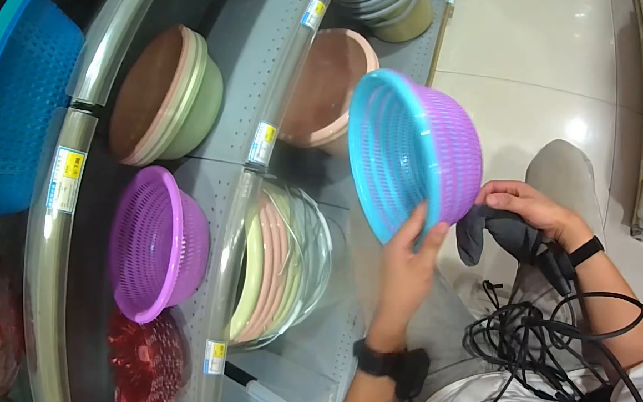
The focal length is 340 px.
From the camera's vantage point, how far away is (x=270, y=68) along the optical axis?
1.981 ft

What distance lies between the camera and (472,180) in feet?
1.31

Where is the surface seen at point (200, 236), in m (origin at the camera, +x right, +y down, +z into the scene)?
(-0.209, 0.057, 0.560)

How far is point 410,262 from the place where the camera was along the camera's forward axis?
14.68 inches

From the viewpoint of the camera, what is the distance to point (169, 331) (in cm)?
54.9

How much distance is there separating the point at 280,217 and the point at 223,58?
0.38 metres

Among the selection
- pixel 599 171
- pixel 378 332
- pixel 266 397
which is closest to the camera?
pixel 378 332

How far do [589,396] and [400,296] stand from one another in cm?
32.6

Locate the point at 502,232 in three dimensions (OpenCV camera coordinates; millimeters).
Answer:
(263, 44, 449)

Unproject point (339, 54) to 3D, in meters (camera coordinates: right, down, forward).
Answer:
(0.045, -0.471, 1.024)

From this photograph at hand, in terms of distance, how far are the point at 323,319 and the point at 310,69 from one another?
851 millimetres

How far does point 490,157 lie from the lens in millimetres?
1058

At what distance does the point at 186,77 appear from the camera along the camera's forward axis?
0.50 meters

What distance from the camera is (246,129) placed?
60.1 centimetres

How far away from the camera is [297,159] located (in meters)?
1.28

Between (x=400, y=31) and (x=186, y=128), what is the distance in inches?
33.63

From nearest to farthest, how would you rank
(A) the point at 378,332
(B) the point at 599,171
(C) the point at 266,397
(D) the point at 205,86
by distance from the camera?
(A) the point at 378,332
(D) the point at 205,86
(C) the point at 266,397
(B) the point at 599,171

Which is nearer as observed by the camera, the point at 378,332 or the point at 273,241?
the point at 378,332

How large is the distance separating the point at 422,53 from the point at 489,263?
780mm

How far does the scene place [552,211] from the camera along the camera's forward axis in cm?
37.9

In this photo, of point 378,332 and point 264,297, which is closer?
point 378,332

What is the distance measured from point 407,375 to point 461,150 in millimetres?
281
